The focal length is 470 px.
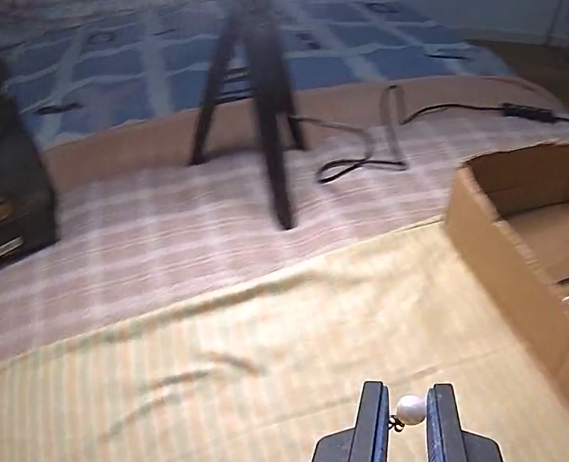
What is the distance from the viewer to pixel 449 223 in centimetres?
32.4

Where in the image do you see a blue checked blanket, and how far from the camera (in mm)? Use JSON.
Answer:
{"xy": [340, 32], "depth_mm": 765}

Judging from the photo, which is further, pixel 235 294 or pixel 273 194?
pixel 273 194

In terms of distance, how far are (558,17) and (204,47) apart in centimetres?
181.7

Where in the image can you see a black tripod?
(249, 88)

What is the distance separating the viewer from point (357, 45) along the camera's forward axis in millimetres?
711

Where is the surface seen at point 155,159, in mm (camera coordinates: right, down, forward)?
(-125, -69, 432)

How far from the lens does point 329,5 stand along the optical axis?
0.919m

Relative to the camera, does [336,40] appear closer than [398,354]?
No

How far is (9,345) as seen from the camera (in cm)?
27.7

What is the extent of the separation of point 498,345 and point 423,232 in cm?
10.9

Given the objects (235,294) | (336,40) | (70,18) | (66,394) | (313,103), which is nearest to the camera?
(66,394)

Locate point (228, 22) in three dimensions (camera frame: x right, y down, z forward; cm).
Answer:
(-4.8, -15.3, 32.1)

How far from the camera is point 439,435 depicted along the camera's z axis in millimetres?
86

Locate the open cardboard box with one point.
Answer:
(523, 225)

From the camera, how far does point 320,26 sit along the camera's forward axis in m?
0.791

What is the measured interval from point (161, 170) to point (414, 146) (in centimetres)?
24.2

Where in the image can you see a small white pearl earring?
(410, 409)

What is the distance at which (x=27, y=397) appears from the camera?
0.247 meters

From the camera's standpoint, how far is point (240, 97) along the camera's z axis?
0.557 metres

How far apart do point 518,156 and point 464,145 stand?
125 millimetres
